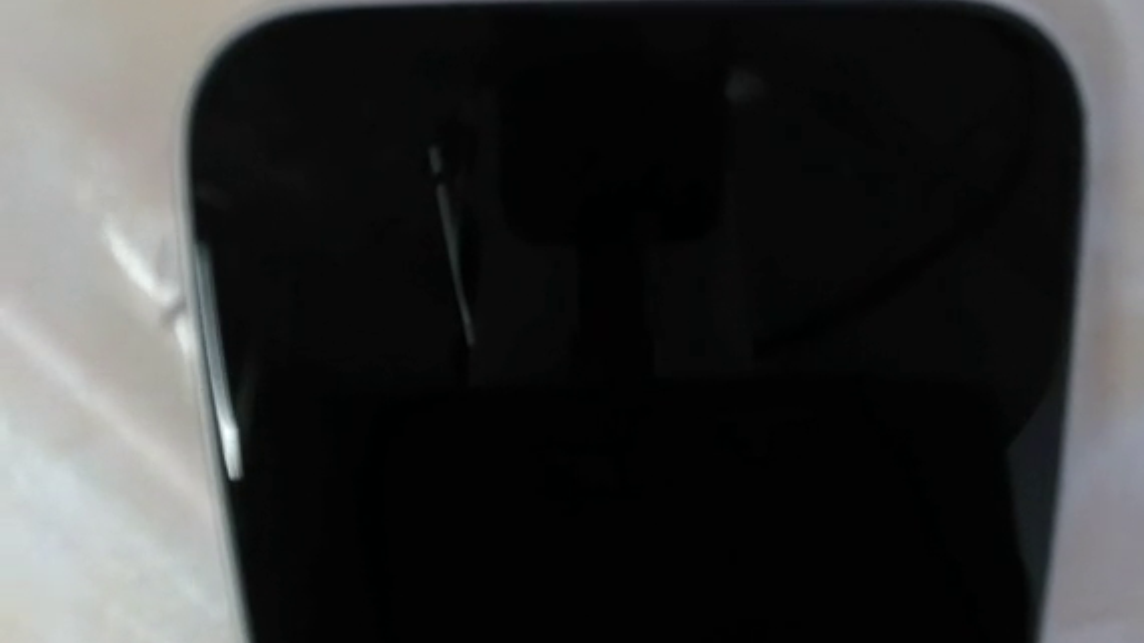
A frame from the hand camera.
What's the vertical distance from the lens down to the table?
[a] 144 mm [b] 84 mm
b

